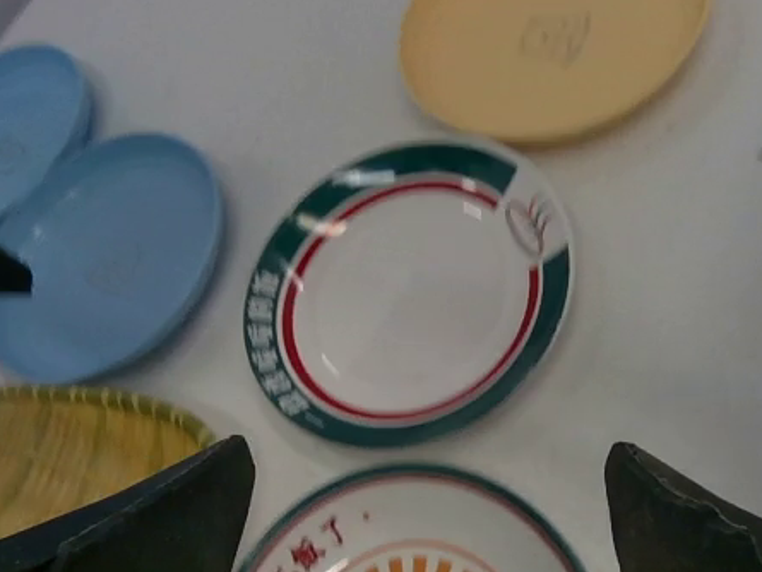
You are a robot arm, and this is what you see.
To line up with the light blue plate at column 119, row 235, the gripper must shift left.
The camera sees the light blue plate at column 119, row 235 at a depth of 49 cm.
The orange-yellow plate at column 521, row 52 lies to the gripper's right.
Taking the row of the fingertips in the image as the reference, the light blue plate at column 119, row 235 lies above it.
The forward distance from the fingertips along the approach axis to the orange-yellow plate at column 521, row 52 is 36 cm.
